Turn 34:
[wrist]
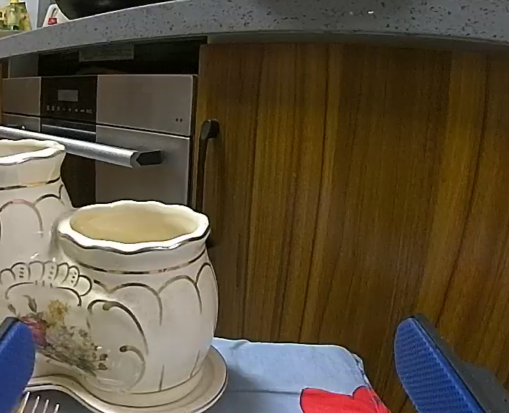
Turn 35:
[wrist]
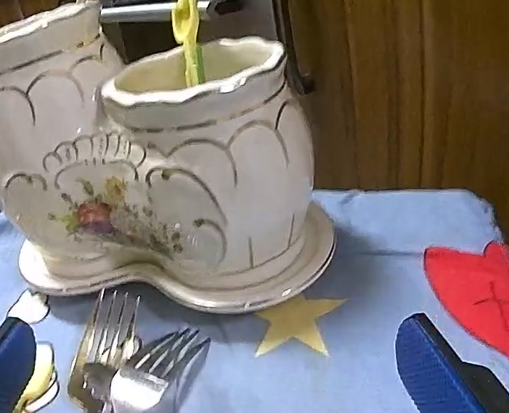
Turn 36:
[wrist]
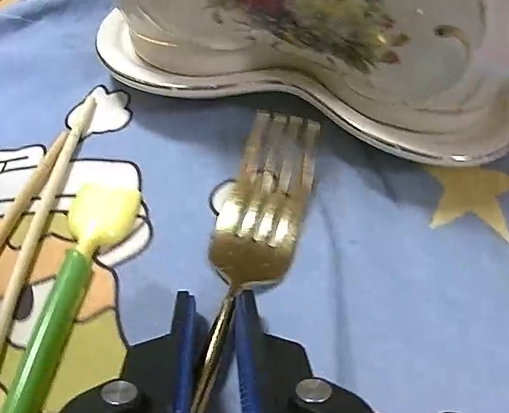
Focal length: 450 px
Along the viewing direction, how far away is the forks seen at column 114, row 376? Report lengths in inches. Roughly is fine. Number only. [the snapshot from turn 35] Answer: 7
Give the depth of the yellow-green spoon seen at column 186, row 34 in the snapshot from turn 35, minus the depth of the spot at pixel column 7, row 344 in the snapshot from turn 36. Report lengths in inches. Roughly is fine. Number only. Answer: 4
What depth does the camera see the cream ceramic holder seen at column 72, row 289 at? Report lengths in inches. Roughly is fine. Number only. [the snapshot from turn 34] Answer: 8
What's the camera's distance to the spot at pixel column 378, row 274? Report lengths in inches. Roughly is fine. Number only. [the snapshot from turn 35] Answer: 9
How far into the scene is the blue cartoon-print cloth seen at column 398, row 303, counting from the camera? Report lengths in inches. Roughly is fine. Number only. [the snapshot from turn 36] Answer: 5
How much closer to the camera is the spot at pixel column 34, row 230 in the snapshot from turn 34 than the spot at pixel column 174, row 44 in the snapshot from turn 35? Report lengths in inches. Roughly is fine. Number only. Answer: 16
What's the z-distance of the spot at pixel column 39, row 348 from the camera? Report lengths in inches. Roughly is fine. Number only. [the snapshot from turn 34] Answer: 9
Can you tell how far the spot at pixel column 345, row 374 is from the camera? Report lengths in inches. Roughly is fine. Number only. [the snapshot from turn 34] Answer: 12
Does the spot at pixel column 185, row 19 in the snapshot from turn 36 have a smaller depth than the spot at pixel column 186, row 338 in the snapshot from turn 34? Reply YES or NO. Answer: YES
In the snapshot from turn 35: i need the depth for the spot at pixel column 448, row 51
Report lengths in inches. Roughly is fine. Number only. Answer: 13
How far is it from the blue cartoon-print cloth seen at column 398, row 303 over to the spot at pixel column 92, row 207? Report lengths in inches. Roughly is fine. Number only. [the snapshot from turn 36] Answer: 4
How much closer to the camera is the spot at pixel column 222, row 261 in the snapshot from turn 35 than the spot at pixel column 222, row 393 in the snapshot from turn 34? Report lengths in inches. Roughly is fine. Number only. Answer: 2
